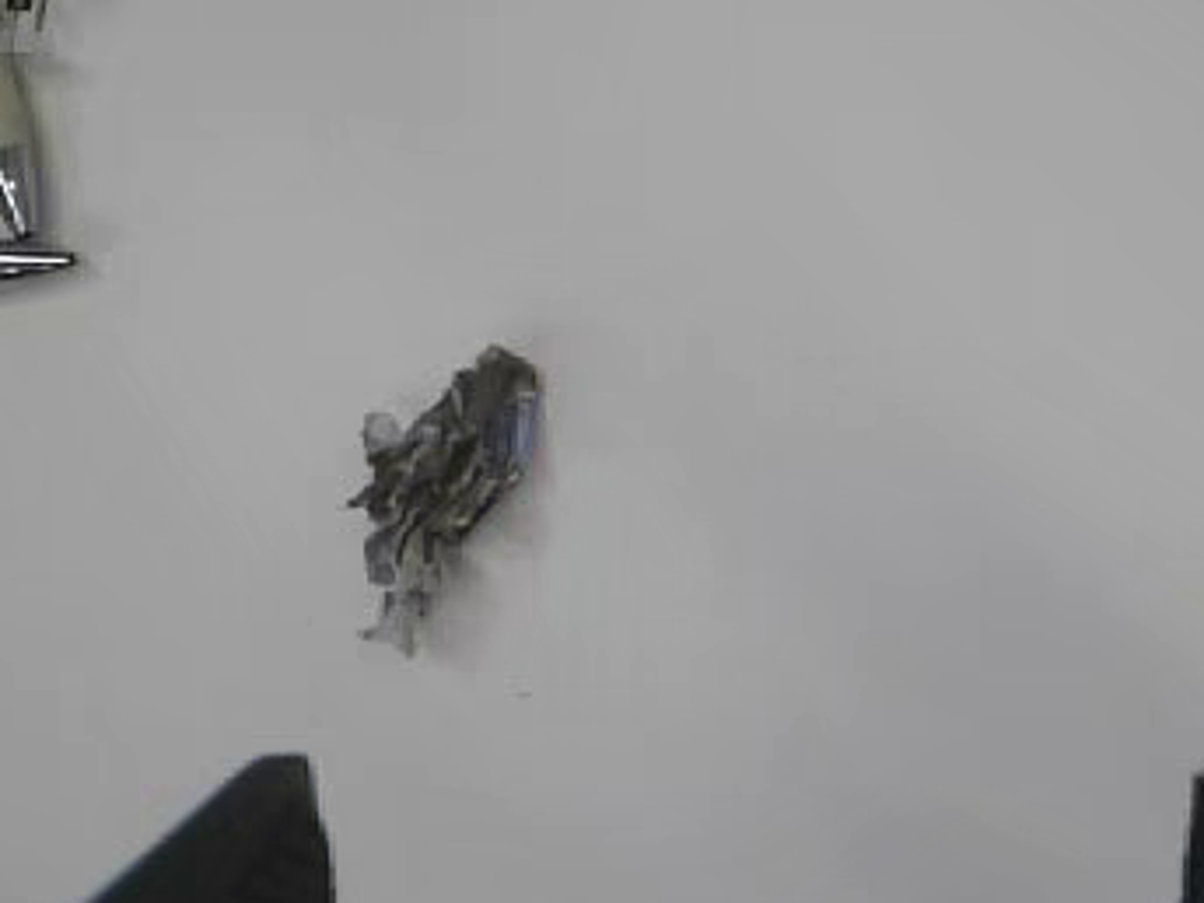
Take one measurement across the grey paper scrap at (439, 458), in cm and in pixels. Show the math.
Physical size ~ 4.6 cm
Opposite edges: (365, 568), (513, 351)
Size in the image = sqrt((513 - 365)**2 + (568 - 351)**2) = 263 px
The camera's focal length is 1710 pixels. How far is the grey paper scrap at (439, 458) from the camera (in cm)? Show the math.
Distance from the camera = focal length * physical size / size in the image = 1710 * 4.6 / 263 = 29.9 cm
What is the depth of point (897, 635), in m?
0.299
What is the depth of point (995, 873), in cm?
29.1
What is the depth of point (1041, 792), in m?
0.292
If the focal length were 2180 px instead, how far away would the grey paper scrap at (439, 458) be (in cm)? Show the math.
Distance from the camera = focal length * physical size / size in the image = 2180 * 4.6 / 263 = 38.1 cm
